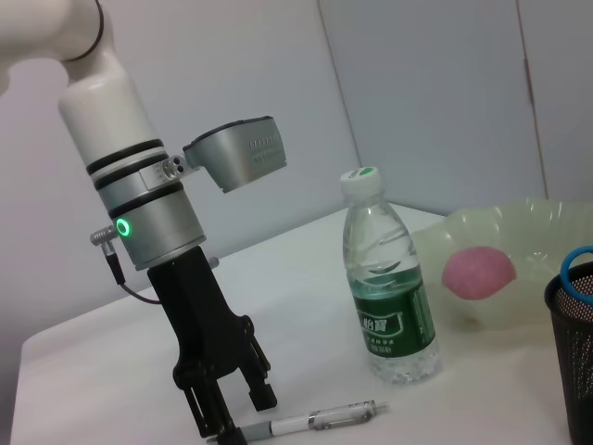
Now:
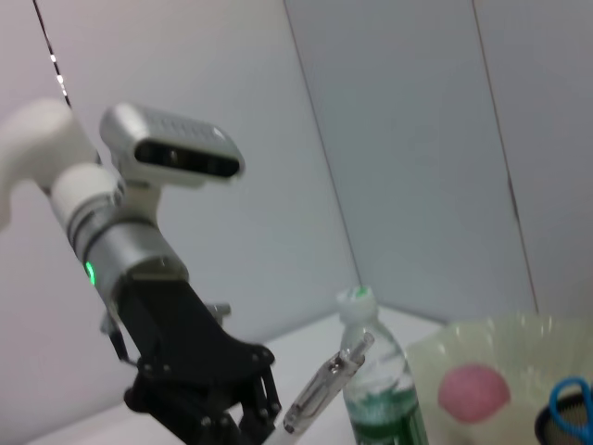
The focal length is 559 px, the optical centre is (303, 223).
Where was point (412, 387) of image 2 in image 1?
[417, 266]
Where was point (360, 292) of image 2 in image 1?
[365, 172]
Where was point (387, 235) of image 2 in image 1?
[394, 126]
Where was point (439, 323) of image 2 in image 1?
[444, 215]
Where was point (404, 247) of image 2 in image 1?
[411, 138]
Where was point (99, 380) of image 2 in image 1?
[106, 273]
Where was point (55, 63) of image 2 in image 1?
out of view
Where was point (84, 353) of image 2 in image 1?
[89, 247]
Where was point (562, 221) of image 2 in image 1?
[581, 97]
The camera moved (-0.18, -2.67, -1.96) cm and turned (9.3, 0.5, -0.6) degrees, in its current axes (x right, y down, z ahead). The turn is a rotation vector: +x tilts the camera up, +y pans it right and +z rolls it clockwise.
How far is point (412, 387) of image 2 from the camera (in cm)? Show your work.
Same point in image 1: (417, 266)
Lens distortion: small
Corrected for the turn = (417, 266) rotated by (-9.3, -0.5, 0.6) degrees = (414, 360)
Disparity in y = 360 - 387 = -27 px
Pixels from centre = 360 - 223 = 137 px
Depth = (focal length × move down - pixels from centre × move ahead) / disparity = (559 × (-2.67) - 137 × (-1.96)) / (-27) = (-1492.53 - (-268.52)) / (-27) = -1224.01 / (-27) = 45.3 cm
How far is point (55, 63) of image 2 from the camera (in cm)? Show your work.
Same point in image 1: out of view, so can't triangulate
Depth ≈ 79.8 cm
